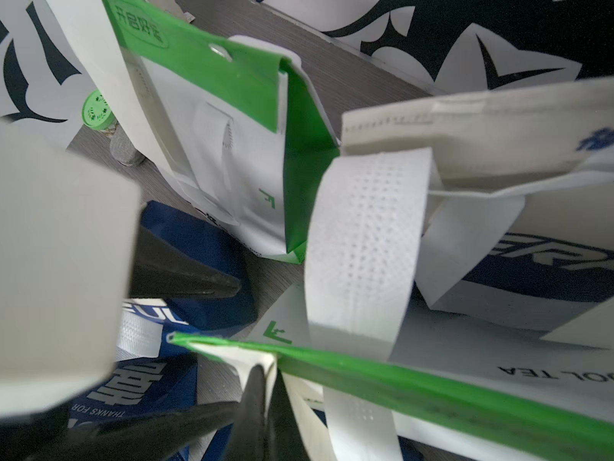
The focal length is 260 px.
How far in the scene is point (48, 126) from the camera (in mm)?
461

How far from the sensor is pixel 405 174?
2.83 inches

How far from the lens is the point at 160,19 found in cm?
11.4

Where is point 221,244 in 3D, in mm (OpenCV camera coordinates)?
(-102, 16, 294)

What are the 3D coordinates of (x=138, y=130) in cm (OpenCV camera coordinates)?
(-14.2, -7.8, 20.0)

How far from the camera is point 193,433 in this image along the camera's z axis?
10.0 cm

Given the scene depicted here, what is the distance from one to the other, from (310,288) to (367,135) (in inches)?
1.82

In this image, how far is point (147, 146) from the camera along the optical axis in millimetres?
209

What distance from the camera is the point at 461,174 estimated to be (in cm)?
9.4

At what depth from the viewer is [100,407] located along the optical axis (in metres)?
0.244

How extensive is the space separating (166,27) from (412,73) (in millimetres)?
360

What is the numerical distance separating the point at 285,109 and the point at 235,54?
0.030m

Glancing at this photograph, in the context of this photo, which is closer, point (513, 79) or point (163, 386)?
point (163, 386)

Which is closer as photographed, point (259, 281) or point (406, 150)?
point (406, 150)

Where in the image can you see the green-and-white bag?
[438,393]

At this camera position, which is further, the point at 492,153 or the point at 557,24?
the point at 557,24

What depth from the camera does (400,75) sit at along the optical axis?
15.40 inches

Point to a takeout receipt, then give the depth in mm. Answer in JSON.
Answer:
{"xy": [253, 358], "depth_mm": 91}

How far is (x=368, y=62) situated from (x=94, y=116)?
437 mm
